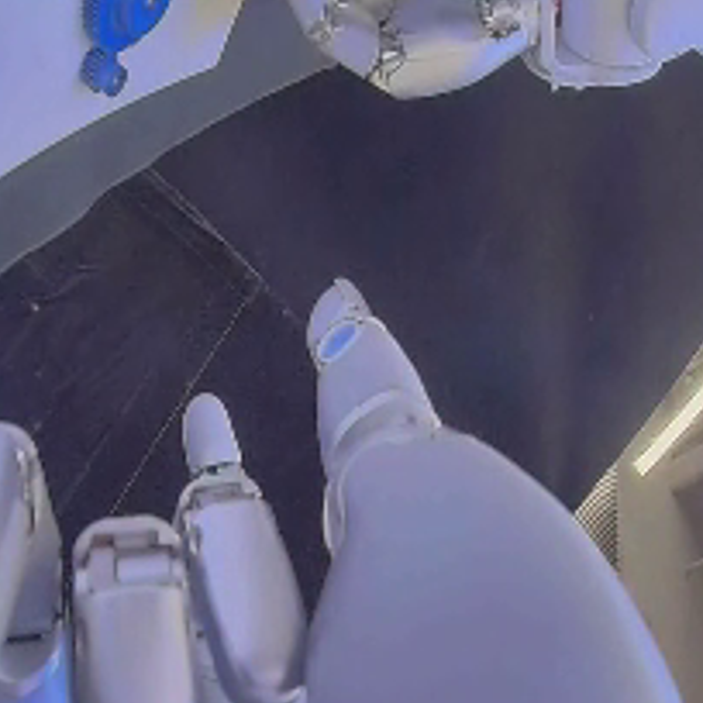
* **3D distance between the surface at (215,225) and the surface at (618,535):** 1915mm
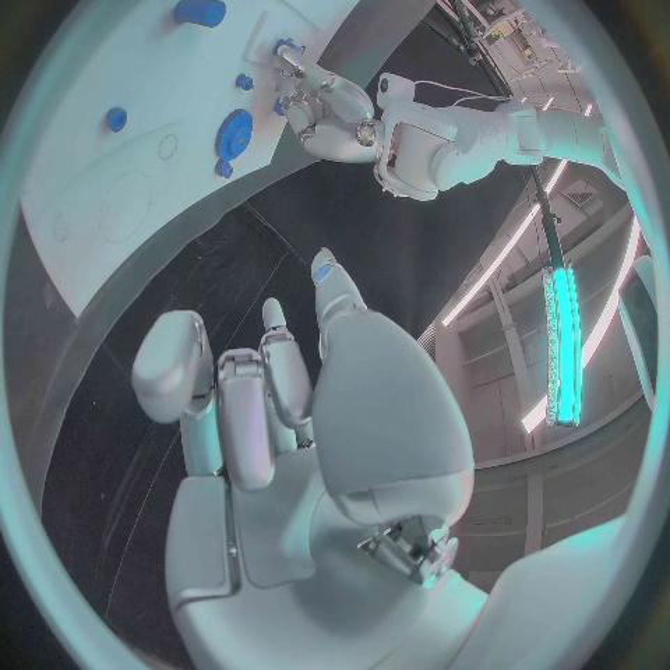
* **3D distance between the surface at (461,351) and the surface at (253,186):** 2993mm
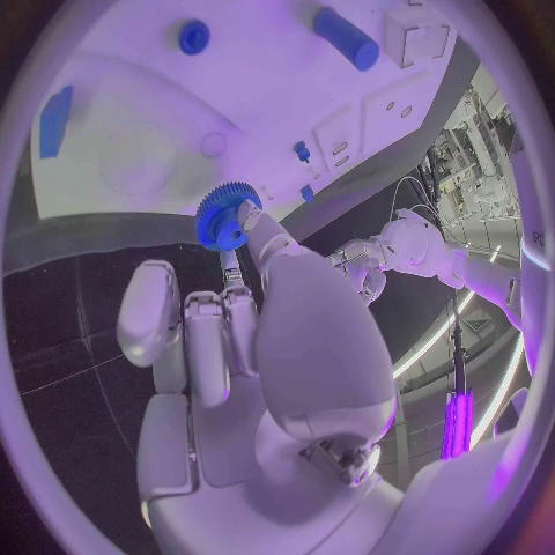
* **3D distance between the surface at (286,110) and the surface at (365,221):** 664mm
